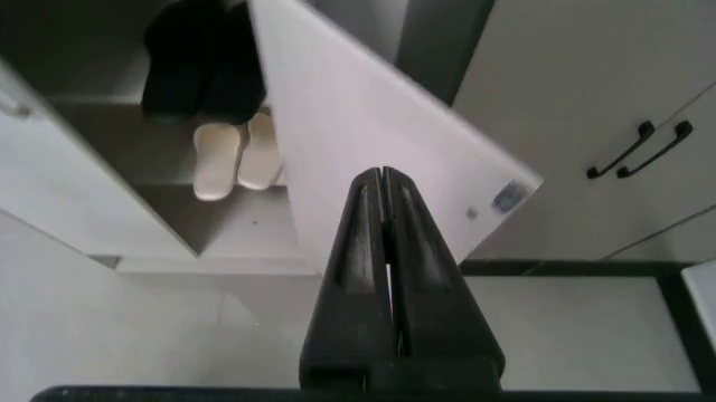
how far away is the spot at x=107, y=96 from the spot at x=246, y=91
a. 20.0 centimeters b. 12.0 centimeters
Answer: a
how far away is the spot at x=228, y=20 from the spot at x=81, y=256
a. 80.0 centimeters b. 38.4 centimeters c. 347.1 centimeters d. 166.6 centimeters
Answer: a
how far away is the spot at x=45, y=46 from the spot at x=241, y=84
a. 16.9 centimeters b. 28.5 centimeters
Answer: b
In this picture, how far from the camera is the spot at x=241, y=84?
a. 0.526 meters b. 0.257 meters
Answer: a
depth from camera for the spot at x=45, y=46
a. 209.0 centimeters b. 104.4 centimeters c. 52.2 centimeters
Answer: c
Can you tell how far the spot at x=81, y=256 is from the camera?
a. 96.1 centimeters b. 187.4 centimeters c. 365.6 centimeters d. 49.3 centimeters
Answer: a
